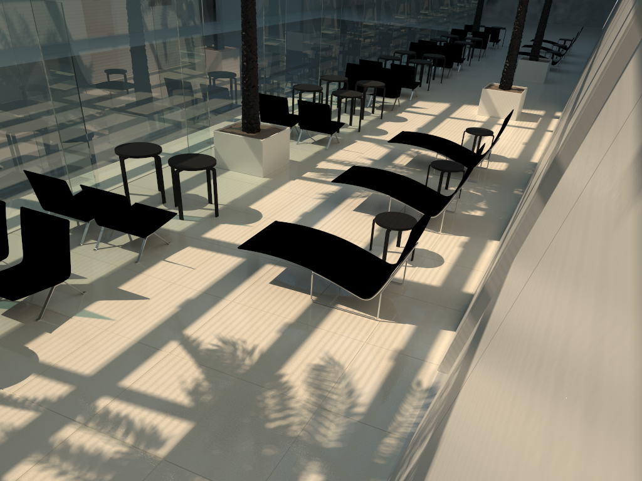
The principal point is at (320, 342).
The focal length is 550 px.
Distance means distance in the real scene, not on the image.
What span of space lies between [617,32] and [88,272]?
19.4ft

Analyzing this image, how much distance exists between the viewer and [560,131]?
5924 millimetres

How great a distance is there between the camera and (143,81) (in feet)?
28.7

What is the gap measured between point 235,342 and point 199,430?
1.27 meters

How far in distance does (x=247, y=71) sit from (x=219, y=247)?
372cm

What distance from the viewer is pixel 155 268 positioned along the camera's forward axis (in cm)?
679

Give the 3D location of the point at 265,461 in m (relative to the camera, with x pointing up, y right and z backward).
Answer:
(-0.95, -0.44, -4.34)

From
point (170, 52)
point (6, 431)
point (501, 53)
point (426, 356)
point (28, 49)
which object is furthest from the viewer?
point (501, 53)

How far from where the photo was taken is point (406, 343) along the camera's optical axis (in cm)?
577

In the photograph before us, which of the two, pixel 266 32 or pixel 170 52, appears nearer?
pixel 170 52

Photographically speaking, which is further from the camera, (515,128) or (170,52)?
(515,128)

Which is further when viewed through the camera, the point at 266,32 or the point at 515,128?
the point at 515,128

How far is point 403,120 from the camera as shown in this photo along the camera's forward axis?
1351 centimetres

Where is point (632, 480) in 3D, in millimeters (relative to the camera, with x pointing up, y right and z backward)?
(-82, 186, -326)

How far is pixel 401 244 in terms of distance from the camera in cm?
773

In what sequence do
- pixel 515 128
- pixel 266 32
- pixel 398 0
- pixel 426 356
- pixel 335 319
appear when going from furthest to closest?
pixel 398 0
pixel 515 128
pixel 266 32
pixel 335 319
pixel 426 356

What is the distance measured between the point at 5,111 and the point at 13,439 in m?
4.62

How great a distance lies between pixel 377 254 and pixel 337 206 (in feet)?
5.58

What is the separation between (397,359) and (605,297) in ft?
16.2

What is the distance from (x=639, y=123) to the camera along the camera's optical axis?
988mm

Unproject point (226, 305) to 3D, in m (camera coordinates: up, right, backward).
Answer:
(0.41, -1.07, -6.19)

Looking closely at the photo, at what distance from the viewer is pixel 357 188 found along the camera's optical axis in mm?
9470

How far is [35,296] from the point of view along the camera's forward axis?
241 inches
